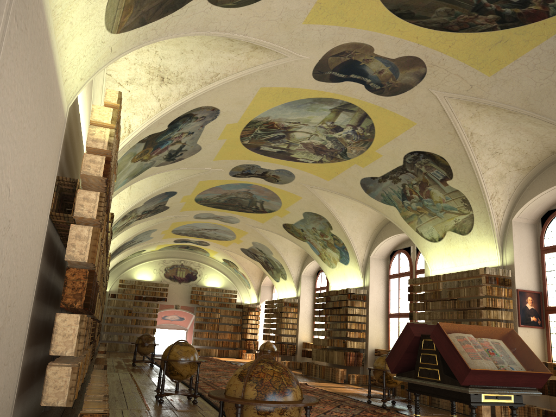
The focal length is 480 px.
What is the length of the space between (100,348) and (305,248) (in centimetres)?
1117

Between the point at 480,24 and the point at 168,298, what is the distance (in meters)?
30.1

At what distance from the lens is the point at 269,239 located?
26.5 metres

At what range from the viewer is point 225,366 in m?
24.6

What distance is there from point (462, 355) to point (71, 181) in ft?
17.9

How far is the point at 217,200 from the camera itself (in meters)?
21.7

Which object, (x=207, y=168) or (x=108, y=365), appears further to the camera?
(x=108, y=365)

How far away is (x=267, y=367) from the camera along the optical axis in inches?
212

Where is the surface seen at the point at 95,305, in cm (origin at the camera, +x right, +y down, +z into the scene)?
(-314, 150, 827)

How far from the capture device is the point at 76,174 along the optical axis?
8846 mm

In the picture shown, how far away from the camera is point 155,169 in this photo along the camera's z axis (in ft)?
47.4

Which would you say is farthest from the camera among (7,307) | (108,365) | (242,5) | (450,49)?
(108,365)

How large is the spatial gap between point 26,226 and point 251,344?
1216 inches

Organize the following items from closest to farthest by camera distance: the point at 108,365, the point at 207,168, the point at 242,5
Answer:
the point at 242,5, the point at 207,168, the point at 108,365

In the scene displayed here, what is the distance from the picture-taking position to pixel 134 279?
113 feet

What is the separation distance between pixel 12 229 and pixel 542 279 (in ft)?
44.2

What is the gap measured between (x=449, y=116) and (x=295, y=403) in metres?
8.85

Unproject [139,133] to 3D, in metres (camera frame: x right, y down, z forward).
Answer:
(-2.99, -1.83, 10.43)

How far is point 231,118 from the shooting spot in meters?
12.6

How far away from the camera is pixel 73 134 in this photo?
750 cm

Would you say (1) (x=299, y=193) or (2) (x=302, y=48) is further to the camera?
(1) (x=299, y=193)

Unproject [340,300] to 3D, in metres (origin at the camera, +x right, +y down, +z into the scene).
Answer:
(2.73, 3.62, 21.16)
